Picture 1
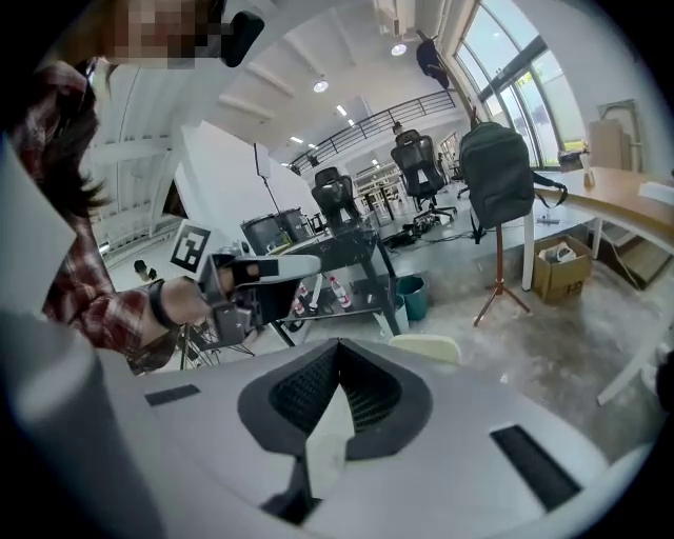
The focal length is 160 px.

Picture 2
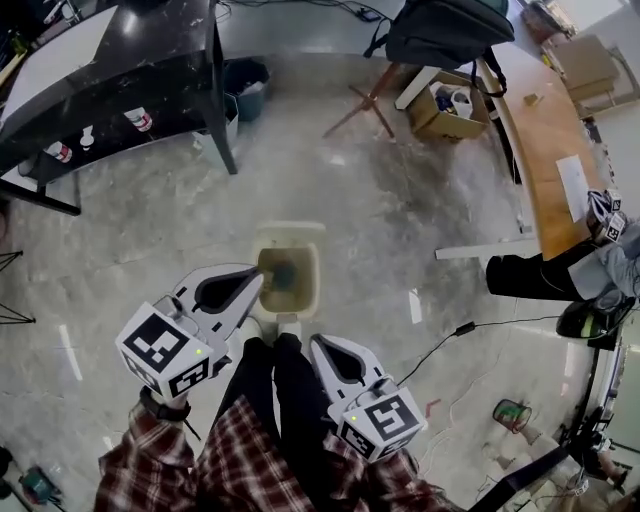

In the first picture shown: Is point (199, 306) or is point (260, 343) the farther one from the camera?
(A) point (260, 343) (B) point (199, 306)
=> (A)
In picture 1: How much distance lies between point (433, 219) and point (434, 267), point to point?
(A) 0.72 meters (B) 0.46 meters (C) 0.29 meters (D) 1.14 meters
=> (D)
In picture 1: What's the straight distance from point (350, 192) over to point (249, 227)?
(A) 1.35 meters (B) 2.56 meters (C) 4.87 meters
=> (A)
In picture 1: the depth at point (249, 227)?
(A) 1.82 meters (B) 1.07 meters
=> (A)
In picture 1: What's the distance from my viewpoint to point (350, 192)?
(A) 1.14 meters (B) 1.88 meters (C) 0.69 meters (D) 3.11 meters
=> (B)
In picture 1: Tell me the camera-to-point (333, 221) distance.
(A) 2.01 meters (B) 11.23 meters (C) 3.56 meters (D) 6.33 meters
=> (A)
